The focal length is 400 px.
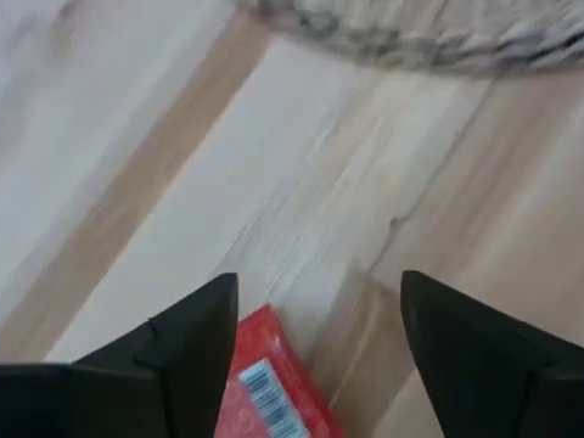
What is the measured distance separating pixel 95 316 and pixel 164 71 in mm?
124

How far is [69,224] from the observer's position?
189 mm

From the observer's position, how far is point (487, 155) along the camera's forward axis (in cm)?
15.9

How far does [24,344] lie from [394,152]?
188mm

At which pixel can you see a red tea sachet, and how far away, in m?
(265, 389), 0.141 m

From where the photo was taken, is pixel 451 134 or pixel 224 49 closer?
pixel 451 134

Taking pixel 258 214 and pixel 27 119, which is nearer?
pixel 258 214

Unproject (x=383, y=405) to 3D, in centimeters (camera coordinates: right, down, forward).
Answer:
(3.4, 6.9, 14.4)

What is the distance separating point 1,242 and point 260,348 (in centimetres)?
14.8

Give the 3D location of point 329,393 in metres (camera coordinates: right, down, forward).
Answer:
(0.014, 0.066, 0.148)

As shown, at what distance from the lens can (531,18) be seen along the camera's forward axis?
0.536ft

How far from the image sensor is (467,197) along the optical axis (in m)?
0.156

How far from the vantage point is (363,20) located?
0.178m

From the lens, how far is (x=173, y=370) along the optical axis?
0.201 feet

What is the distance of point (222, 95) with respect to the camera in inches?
7.46

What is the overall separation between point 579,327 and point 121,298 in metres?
0.181

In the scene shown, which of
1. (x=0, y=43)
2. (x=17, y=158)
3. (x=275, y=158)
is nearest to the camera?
(x=275, y=158)

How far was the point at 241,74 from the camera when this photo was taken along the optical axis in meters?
0.190
